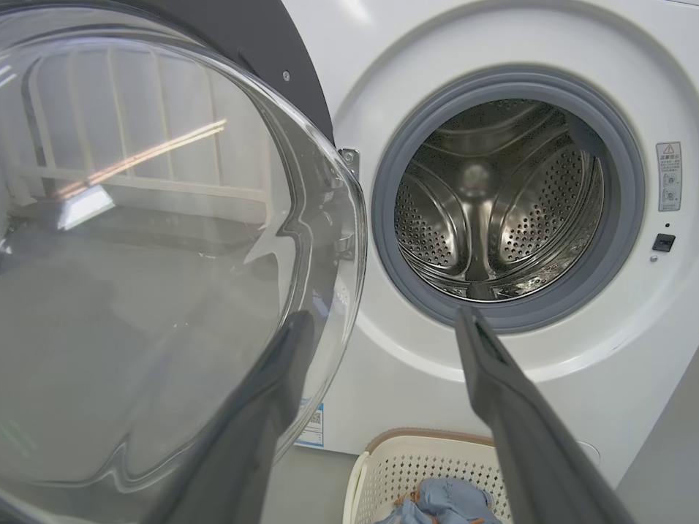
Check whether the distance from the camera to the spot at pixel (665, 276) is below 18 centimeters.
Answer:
No.
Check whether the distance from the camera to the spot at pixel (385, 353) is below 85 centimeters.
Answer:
Yes.
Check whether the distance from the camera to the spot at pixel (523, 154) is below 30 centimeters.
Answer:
No.
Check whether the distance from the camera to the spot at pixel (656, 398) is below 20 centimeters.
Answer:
No.
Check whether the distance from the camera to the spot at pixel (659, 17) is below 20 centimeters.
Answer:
No.
